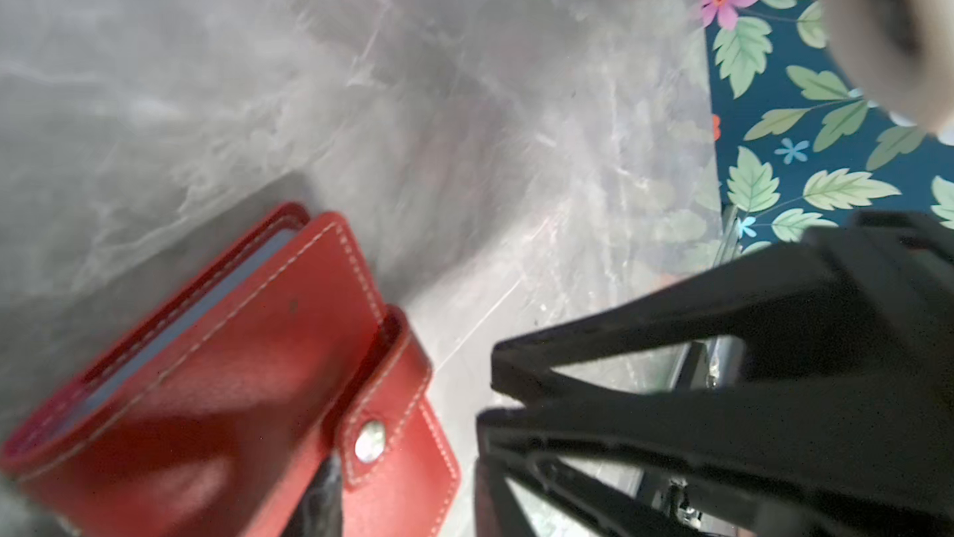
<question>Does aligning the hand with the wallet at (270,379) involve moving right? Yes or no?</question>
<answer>No.</answer>
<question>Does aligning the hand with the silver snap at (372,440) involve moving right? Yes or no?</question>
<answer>No.</answer>
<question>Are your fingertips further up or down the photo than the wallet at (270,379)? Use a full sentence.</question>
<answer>In the photo, the fingertips appear further down.</answer>
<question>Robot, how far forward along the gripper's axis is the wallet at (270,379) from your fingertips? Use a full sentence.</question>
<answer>To be level with the wallet at (270,379), the gripper must still advance 0.006 metres.</answer>
